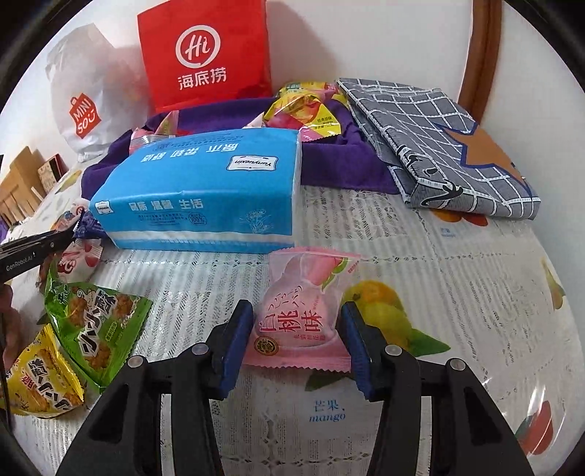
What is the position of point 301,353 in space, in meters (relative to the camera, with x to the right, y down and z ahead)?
(0.002, 0.050, 0.100)

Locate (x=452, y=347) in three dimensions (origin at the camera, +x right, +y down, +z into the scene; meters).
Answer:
(0.094, 0.059, 0.104)

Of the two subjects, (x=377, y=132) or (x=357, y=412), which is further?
(x=377, y=132)

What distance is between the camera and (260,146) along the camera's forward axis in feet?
0.421

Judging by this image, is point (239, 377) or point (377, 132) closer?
point (239, 377)

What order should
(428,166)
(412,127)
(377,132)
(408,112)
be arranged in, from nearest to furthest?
(428,166) → (377,132) → (412,127) → (408,112)

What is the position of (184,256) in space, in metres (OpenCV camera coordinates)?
(-0.082, 0.005, 0.149)

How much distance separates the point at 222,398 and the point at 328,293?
71 millimetres

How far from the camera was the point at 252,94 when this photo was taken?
0.308 meters

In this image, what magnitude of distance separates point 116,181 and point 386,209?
8.61 inches

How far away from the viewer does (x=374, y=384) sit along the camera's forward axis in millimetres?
62

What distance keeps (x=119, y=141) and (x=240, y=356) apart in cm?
35.7

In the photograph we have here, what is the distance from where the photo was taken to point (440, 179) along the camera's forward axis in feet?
0.509

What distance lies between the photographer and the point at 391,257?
14.9cm

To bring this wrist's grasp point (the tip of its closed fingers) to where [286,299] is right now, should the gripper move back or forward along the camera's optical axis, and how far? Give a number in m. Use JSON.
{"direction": "back", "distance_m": 0.021}

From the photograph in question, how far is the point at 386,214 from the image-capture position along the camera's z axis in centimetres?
17.9

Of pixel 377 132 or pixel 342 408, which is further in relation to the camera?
pixel 377 132

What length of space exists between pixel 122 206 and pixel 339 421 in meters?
0.174

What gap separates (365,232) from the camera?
6.47 inches

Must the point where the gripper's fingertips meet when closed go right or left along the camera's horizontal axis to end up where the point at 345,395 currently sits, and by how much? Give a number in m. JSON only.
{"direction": "right", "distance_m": 0.022}

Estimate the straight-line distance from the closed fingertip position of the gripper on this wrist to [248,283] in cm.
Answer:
3.6

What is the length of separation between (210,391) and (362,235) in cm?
14.1

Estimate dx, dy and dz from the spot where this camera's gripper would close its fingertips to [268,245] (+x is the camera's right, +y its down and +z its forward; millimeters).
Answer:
(-19, -39, 9)

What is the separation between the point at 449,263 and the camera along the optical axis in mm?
145

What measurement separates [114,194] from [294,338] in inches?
5.71

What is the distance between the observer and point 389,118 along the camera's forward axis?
0.208 m

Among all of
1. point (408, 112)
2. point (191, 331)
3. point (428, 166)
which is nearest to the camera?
point (191, 331)
